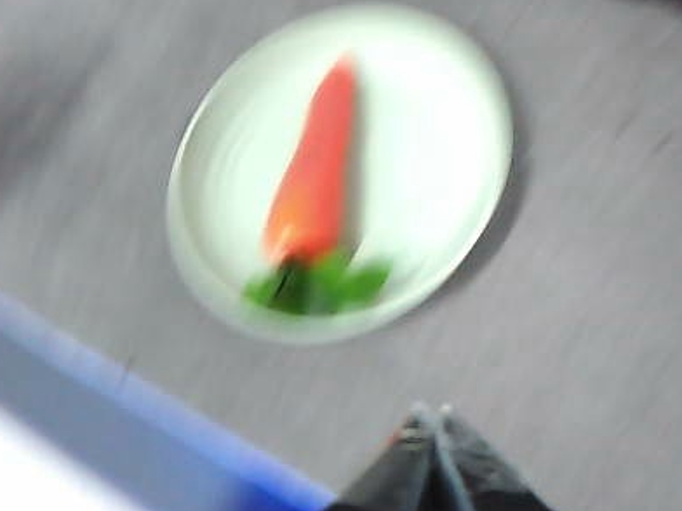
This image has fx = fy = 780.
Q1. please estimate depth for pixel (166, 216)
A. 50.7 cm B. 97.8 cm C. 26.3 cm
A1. A

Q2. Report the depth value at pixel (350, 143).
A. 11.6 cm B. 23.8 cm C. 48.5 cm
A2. C

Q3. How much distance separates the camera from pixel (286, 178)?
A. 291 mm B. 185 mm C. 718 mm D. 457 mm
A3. D

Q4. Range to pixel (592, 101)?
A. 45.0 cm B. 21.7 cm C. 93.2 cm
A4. A

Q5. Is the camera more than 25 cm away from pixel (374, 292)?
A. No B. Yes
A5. B

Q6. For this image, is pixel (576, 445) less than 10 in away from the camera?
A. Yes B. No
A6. B

